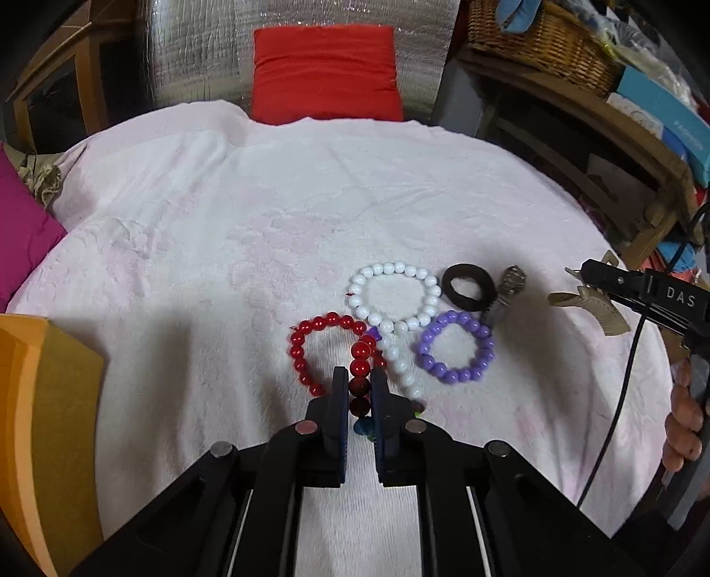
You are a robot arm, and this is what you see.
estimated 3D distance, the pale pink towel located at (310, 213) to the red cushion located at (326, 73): 560mm
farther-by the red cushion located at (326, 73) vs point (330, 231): 271mm
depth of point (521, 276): 218mm
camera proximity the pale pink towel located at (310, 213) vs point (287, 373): point (287, 373)
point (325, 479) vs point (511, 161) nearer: point (325, 479)
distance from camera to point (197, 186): 282mm
